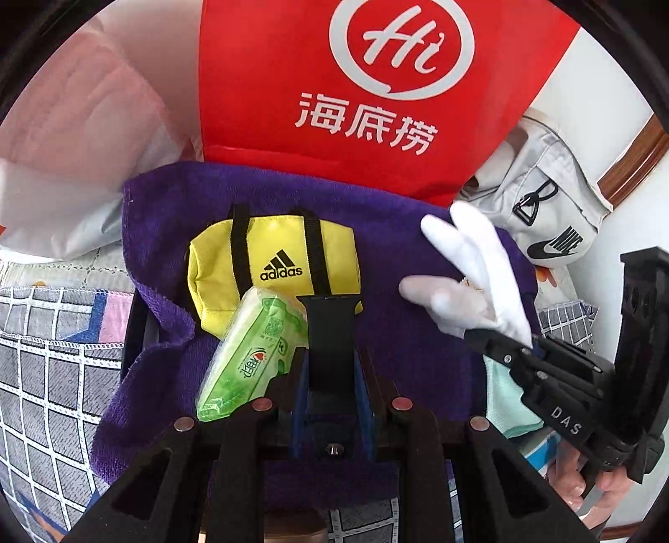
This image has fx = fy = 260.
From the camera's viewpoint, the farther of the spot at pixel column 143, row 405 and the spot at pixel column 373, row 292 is the spot at pixel column 373, row 292.
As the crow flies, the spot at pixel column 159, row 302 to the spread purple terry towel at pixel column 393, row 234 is 17.9 cm.
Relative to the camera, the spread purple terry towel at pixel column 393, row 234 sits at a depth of 20.9 cm.
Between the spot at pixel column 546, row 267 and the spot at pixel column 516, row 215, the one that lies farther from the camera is the spot at pixel column 546, row 267.
